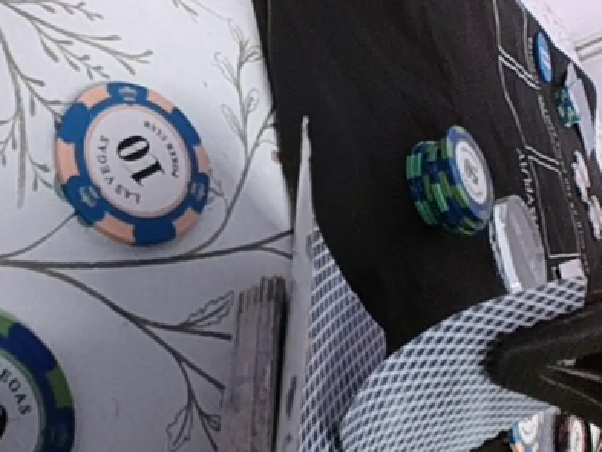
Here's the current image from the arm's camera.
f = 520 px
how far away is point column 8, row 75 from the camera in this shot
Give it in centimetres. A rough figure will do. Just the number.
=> 10
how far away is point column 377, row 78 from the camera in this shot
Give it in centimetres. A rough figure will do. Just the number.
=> 20
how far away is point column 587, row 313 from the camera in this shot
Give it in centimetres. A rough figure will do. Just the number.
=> 13
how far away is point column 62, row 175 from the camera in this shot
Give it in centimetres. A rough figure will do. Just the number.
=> 10
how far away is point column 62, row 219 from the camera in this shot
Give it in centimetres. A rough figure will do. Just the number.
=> 10
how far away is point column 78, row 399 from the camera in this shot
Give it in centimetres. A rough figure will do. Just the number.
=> 9
